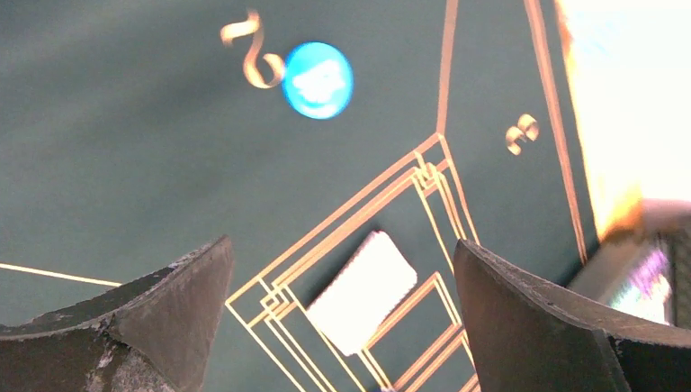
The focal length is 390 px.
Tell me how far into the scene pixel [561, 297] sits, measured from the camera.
9.3 centimeters.
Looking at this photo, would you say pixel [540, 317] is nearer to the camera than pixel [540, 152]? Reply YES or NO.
YES.
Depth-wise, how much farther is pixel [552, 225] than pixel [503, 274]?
35.9 centimeters.
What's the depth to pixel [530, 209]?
43.7 centimeters.
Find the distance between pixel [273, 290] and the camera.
29.0 centimeters.
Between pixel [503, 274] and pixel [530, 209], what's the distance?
36.7 centimeters.
